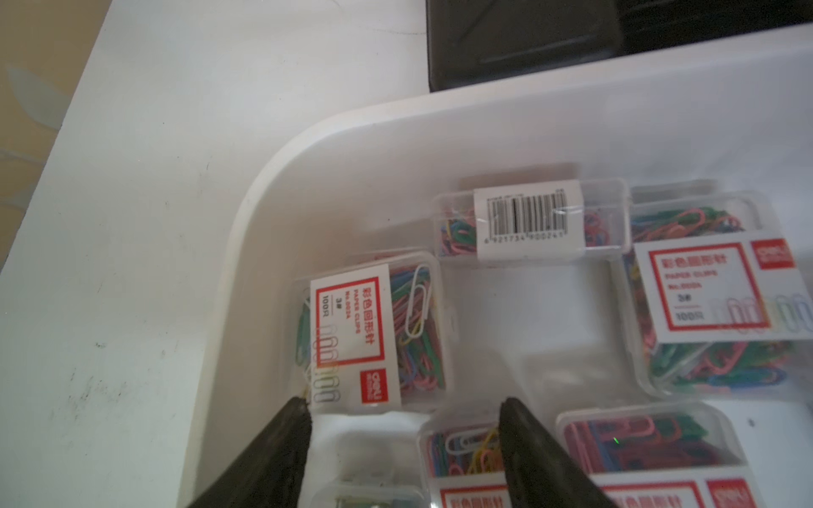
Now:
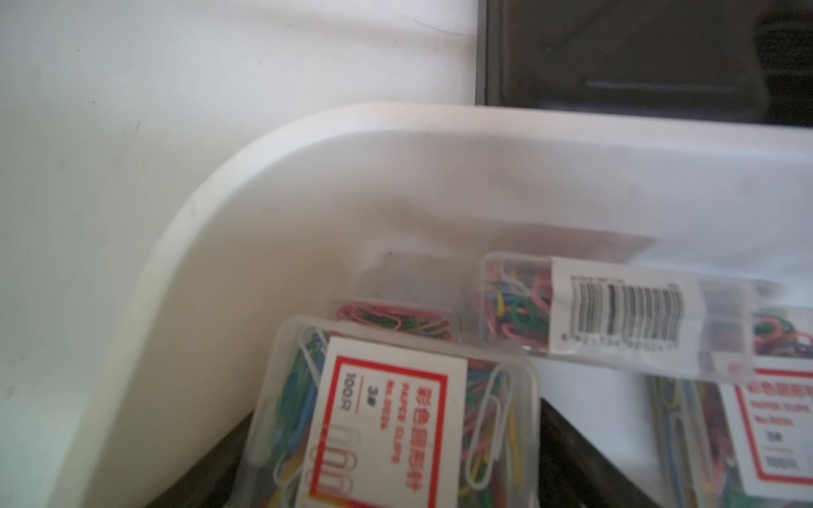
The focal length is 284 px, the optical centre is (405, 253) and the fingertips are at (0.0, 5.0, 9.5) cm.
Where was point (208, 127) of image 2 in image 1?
[252, 156]
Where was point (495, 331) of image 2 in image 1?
[448, 251]
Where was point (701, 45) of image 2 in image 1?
[564, 9]
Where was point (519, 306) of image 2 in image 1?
[460, 228]
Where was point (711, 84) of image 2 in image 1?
[572, 37]
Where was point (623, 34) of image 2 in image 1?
[507, 16]
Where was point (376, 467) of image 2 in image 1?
[348, 339]
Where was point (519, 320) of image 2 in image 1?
[462, 238]
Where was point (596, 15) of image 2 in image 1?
[488, 7]
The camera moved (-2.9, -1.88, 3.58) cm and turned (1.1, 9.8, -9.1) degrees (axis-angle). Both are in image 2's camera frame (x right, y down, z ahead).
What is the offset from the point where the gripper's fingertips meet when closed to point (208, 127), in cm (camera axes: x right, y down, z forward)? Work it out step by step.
Match in image 1: (252, 156)
Lens distortion: small
Corrected for the turn = (252, 156) rotated by (-1.1, -9.8, 9.1) degrees = (204, 122)
Parallax in y = 122 - 127 = -5 px, too small to triangulate
Depth: about 16.2 cm
Right of the camera: about -11.3 cm
Down from the camera: about -6.8 cm
Offset = (right, down, depth) - fingertips = (-11.3, -6.8, 16.2) - (0.0, 5.0, 9.5) = (-11.3, -11.8, 6.7) cm
Between the fingers? no
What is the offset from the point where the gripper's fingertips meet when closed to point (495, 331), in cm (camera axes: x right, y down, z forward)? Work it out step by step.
Match in image 1: (448, 251)
Lens distortion: small
Corrected for the turn = (448, 251) rotated by (-1.1, -9.8, 9.1) degrees = (399, 259)
Parallax in x = 399 - 495 = -96 px
Pixels from centre = 399 - 405 = -6 px
Depth = (focal length * move right - pixels from centre * move ahead) / parallax = (284 * (-2.9) - (-6) * 3.58) / (-96) = (-823.6 - (-21.48)) / (-96) = -802.12 / (-96) = 8.4 cm
Right of the camera = (x - centre x) * depth / focal length = (495 - 405) * 8.4 / 284 = 2.7 cm
Down from the camera = (y - centre y) * depth / focal length = (331 - 253) * 8.4 / 284 = 2.3 cm
Offset = (right, down, depth) - fingertips = (2.7, 2.3, 8.4) - (0.0, 5.0, 9.5) = (2.7, -2.7, -1.1) cm
Between the fingers? no
